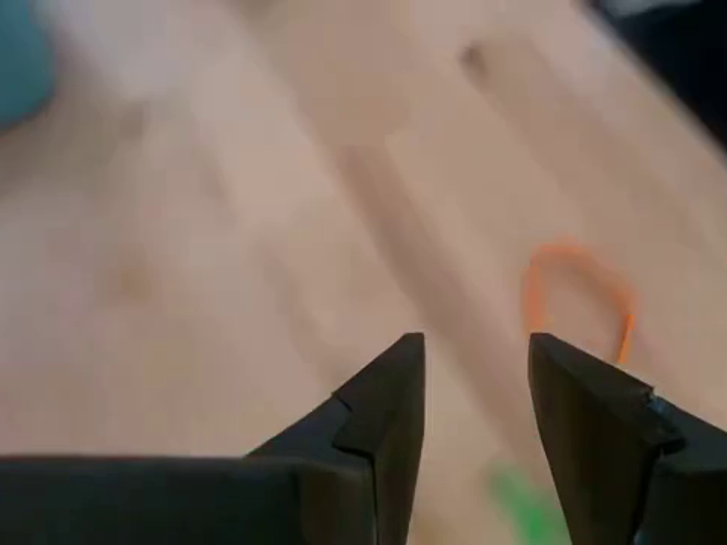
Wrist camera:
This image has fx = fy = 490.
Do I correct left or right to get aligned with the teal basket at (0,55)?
left
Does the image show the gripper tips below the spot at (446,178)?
yes
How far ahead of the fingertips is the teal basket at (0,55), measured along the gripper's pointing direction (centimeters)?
13.2 cm
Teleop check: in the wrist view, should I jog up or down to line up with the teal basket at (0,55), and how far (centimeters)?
up: 7.4 cm
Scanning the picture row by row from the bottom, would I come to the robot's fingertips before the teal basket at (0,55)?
yes
